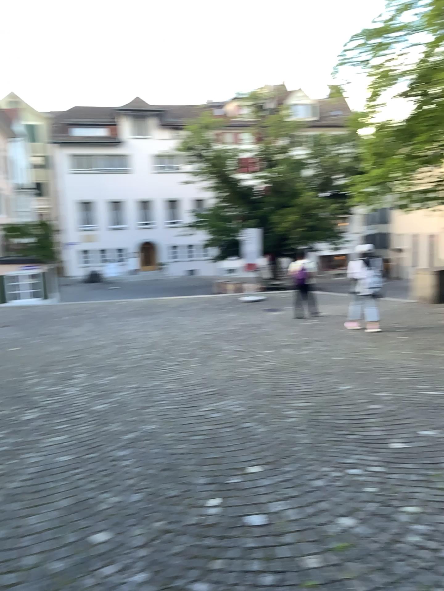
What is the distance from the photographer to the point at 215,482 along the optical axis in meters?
2.94

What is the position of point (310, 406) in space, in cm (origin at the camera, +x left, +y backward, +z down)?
(-79, -438, 104)

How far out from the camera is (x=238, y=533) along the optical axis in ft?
7.80

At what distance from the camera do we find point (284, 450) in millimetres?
3395

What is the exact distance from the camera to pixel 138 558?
2219 mm

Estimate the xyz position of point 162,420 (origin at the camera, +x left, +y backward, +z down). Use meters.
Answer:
(0.50, -4.20, 1.11)

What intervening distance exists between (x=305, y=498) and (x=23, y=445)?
223 centimetres

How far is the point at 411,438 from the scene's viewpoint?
3.49 m

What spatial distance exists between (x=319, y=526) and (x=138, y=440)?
5.65ft

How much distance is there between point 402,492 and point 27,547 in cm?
195

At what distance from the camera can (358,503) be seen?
2.60 meters

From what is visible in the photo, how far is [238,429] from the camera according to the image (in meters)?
3.87

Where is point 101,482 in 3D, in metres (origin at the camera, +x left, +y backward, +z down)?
(0.73, -3.02, 1.18)

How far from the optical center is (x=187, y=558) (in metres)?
2.20

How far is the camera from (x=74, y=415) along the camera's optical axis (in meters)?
4.47
